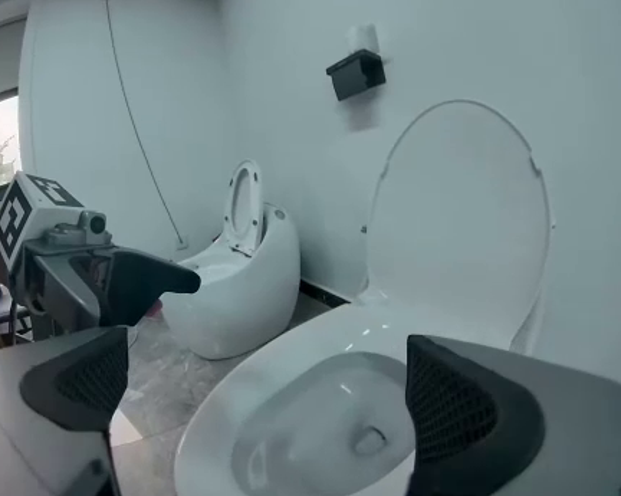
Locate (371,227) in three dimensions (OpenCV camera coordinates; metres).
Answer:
(0.143, -0.045, 0.515)

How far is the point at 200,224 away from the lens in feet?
4.565

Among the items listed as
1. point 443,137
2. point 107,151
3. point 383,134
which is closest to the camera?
point 443,137

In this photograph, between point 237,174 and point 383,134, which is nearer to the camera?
point 383,134

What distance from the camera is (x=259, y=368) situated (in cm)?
32.9

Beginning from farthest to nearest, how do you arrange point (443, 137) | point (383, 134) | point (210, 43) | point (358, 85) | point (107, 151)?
point (210, 43) → point (107, 151) → point (383, 134) → point (358, 85) → point (443, 137)

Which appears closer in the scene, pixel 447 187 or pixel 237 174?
pixel 447 187

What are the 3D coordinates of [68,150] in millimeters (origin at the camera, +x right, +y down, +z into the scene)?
(-1437, -589, 730)

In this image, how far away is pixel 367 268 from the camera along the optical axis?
1.744 ft

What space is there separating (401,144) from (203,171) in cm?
132.4

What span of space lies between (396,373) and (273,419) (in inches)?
9.51

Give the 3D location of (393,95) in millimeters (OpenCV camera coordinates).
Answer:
(303, -500, 644)

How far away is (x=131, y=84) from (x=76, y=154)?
599 millimetres

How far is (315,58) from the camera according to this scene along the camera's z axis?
0.788 meters

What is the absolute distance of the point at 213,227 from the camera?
145.4cm

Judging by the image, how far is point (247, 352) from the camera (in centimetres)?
88.7

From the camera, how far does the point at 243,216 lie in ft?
3.158

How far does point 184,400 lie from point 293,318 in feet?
2.142

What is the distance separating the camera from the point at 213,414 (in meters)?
0.245

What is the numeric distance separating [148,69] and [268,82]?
867 millimetres

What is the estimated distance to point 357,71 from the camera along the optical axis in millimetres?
599

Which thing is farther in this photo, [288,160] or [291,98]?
[288,160]

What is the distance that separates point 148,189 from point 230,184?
647mm
